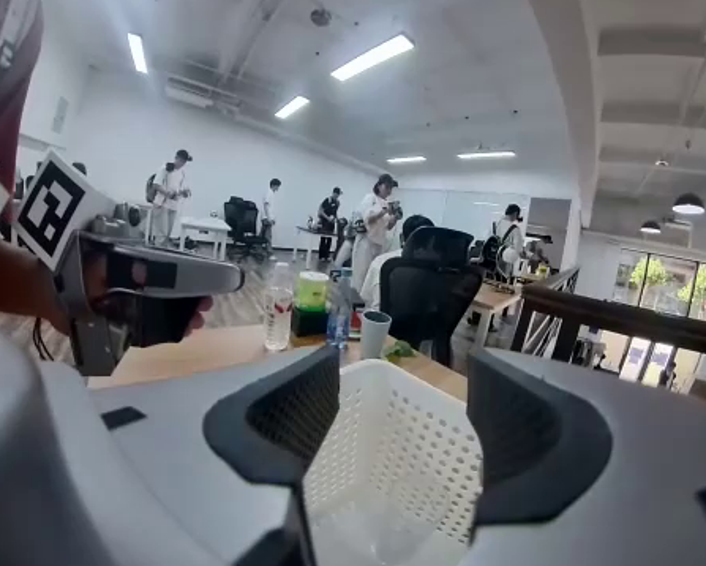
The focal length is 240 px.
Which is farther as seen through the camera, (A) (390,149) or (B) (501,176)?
(A) (390,149)

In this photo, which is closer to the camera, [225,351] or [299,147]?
[225,351]

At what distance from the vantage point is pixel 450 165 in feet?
16.73

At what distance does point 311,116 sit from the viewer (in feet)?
17.01

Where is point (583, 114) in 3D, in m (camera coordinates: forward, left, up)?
(0.870, -1.492, 1.071)

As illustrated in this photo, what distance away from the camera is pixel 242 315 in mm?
2851

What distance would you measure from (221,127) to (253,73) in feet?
5.05

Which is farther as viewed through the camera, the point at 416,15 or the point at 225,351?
the point at 416,15

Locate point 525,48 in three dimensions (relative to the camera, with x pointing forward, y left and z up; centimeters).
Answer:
(150.6, -191.9, 272.8)

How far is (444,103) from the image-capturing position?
3.37m

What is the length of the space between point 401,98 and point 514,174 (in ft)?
9.39

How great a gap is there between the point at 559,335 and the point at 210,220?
3817mm

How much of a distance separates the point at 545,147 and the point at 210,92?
7.31 metres

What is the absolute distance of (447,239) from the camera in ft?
2.99

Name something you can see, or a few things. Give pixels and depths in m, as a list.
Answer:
- basket wall (427, 449): 0.244 m

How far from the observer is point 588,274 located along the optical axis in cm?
391.1

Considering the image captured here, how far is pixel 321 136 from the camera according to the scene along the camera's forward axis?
573.2 centimetres

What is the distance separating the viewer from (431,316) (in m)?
1.03
